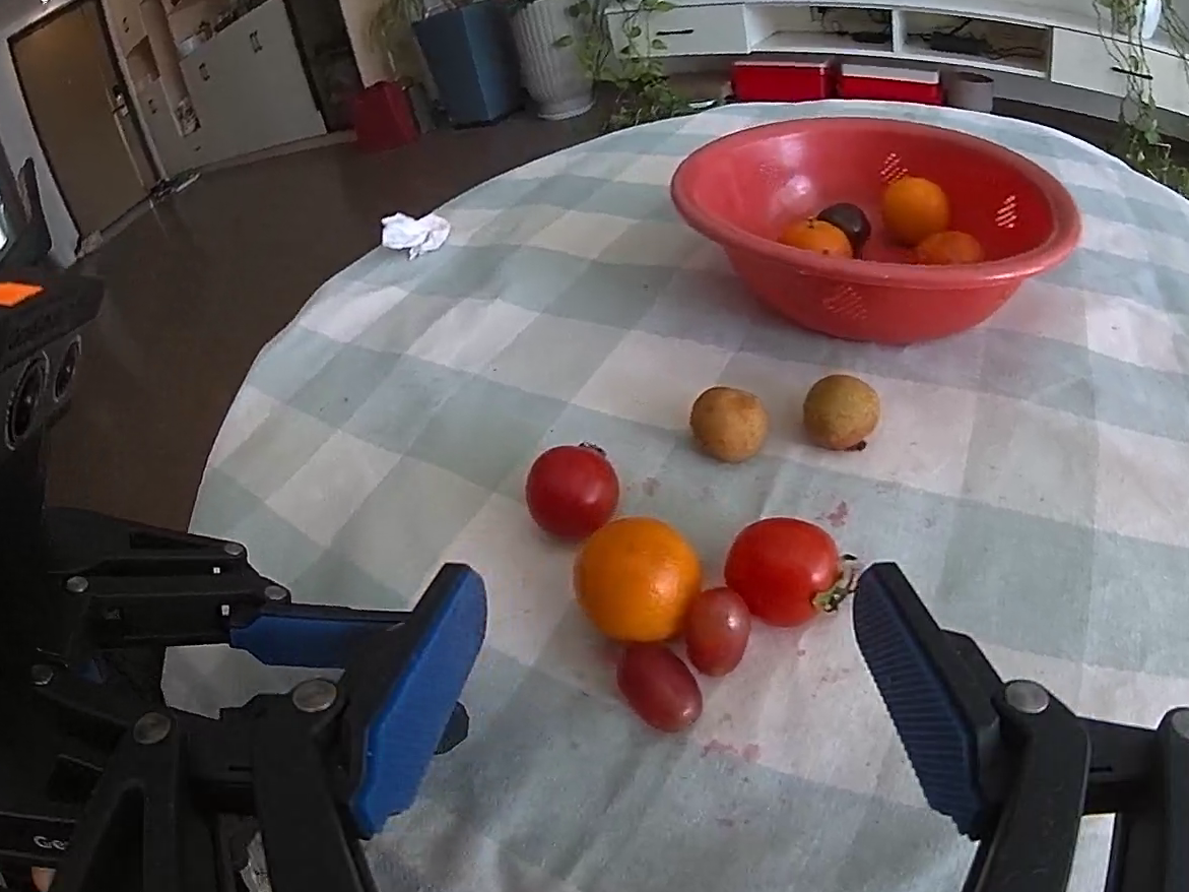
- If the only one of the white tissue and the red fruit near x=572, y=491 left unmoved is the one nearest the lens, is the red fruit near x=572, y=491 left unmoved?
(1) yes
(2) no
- (1)
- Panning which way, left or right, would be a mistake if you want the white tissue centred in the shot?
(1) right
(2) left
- (1)
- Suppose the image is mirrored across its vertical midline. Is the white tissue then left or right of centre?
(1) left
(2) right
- (2)
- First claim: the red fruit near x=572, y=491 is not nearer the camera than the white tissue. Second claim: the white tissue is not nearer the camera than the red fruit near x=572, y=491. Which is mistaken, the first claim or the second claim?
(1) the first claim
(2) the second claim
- (1)
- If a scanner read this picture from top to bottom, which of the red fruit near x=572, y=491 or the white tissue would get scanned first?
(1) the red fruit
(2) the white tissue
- (2)
